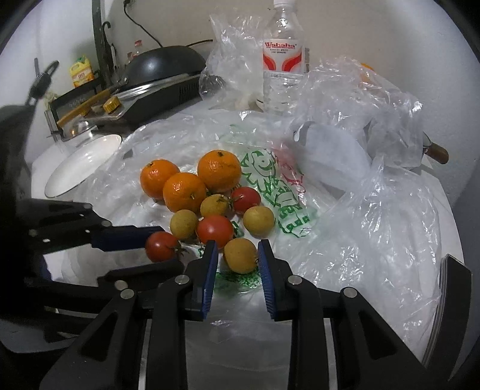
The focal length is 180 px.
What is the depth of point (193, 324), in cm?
10.1
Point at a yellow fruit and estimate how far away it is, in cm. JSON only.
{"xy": [241, 255], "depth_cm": 11.8}
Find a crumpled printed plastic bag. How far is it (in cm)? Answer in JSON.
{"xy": [279, 198], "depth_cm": 16.9}
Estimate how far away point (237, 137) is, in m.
0.204
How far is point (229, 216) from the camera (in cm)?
16.0
